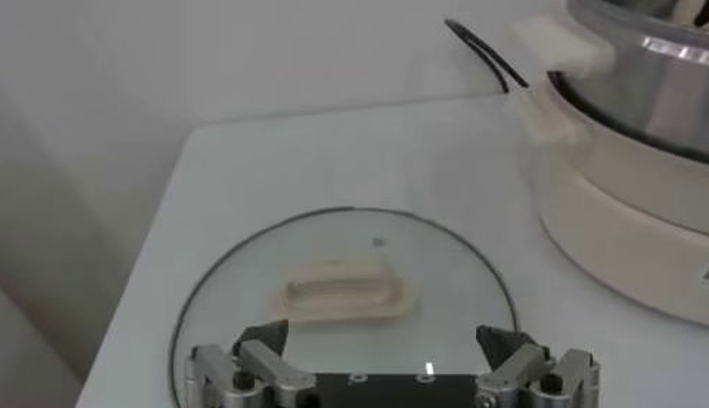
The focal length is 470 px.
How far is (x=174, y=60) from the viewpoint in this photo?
60.1 centimetres

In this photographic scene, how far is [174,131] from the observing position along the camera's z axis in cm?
65.9

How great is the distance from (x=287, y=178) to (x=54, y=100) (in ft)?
1.114

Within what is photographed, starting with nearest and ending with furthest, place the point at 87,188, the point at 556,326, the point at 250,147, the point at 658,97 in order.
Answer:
the point at 658,97 < the point at 556,326 < the point at 250,147 < the point at 87,188

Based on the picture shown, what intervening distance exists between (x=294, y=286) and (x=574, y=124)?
0.244 m

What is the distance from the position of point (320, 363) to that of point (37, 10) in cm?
52.7

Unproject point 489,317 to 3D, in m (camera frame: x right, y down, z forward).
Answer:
(0.111, 0.093, 0.379)

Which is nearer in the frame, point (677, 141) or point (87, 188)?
point (677, 141)

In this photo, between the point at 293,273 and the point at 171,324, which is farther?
the point at 171,324

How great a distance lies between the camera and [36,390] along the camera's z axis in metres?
0.657

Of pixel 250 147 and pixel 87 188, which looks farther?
pixel 87 188

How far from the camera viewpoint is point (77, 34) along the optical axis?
0.572m

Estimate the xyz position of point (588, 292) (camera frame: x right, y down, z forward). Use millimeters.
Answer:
(201, 75, 394)

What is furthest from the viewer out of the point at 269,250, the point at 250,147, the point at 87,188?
the point at 87,188

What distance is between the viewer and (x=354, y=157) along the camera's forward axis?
0.572m

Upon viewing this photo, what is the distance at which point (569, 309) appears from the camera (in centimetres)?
38.3

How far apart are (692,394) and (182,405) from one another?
1.191ft

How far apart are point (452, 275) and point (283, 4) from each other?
15.12 inches

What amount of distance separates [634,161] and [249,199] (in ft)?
1.218

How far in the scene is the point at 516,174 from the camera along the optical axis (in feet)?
1.731

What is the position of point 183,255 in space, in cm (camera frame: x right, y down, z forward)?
(-16.9, 5.1, 46.2)

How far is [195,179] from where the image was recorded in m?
0.560

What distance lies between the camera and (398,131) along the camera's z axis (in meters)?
0.613
